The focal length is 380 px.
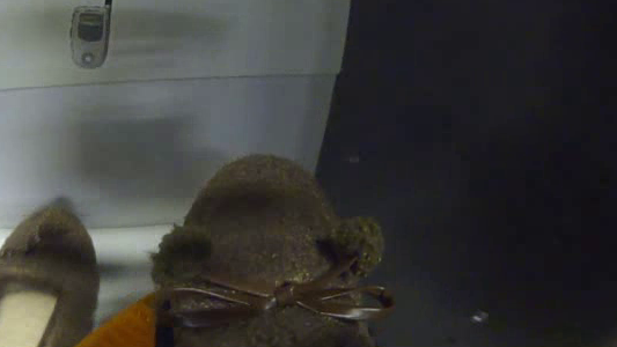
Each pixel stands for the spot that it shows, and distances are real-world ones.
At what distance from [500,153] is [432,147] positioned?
4.9cm

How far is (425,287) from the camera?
21.3 cm

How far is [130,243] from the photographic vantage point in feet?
0.954

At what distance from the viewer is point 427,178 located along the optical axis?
0.210 meters

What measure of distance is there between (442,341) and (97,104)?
0.279 m

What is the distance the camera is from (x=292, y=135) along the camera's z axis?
1.001 ft

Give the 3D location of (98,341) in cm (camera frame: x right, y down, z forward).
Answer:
(-5.7, 6.2, 9.2)

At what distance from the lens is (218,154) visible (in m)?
0.289

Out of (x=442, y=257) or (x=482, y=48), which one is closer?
(x=482, y=48)

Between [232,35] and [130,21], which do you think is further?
[232,35]

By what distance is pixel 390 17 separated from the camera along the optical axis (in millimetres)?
213

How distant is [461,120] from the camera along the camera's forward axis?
0.181m

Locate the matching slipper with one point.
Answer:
(35, 300)

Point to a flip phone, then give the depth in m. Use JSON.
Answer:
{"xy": [89, 35], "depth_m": 0.187}

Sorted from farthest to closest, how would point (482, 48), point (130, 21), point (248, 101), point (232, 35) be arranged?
point (248, 101), point (232, 35), point (130, 21), point (482, 48)

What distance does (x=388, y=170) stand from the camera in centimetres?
24.4

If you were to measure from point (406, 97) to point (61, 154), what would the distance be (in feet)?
0.792

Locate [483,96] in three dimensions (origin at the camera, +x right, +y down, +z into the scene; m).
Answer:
(0.086, -0.037, 0.164)

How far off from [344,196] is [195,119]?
13.3 cm

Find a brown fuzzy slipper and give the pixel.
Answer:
(261,224)
